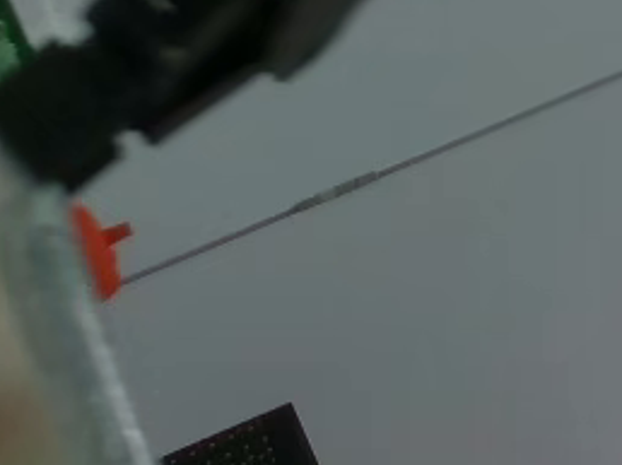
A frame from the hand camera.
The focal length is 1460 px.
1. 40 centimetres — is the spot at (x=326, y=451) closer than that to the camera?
no
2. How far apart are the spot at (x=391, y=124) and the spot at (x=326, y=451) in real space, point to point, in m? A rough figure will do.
0.18 metres
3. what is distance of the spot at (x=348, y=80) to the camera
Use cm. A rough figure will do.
77 centimetres
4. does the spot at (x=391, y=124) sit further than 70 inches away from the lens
no
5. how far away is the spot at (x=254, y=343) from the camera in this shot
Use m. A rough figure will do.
0.70 metres
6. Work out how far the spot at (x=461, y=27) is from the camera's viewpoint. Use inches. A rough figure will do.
31 inches
